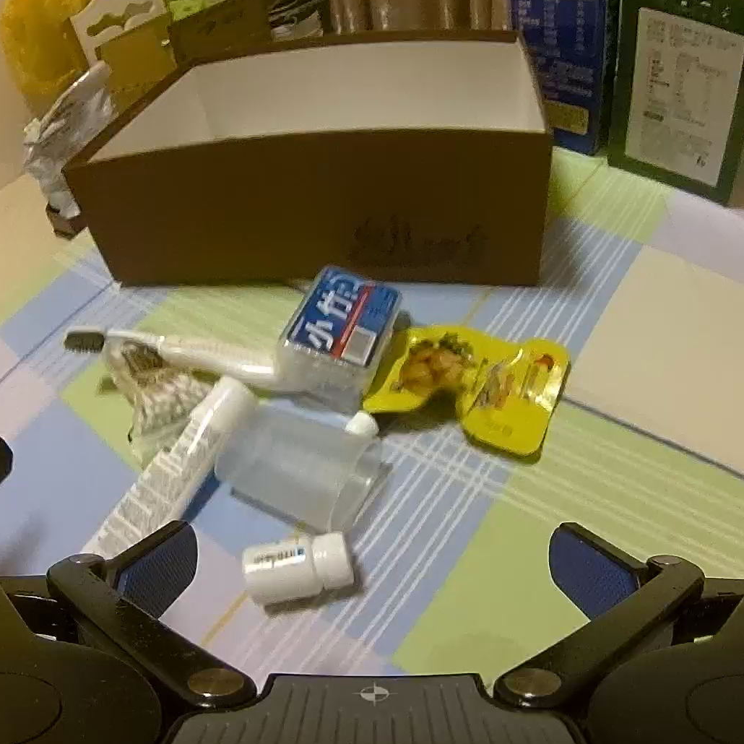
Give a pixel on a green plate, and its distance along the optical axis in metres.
not in view
Find a yellow snack packet and give the pixel.
(477,382)
Give a pixel on the blue floss box, and its distance along the optical axis in metres.
(343,331), 0.29 m
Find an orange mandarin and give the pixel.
not found
Locate the small white bottle with one point.
(300,566)
